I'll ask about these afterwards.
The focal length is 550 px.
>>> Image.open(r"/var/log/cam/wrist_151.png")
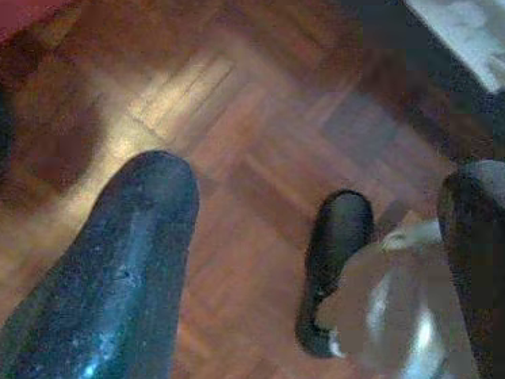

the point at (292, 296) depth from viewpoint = 660 mm
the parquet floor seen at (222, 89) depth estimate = 633 mm
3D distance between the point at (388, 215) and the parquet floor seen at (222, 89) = 247 mm
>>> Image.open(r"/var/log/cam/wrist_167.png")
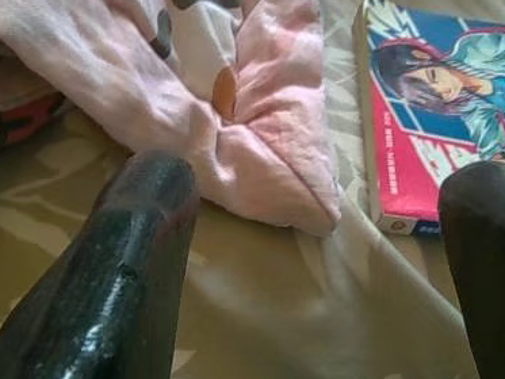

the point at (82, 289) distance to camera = 62 mm
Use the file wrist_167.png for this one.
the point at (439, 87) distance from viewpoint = 301 mm
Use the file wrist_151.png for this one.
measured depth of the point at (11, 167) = 646 mm
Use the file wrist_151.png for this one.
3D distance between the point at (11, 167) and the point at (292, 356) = 399 mm
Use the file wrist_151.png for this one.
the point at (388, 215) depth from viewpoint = 650 mm
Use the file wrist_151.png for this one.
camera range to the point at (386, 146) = 641 mm
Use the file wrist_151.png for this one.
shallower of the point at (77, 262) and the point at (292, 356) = the point at (77, 262)
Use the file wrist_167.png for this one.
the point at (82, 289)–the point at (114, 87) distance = 153 mm
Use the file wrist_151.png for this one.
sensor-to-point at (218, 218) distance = 650 mm
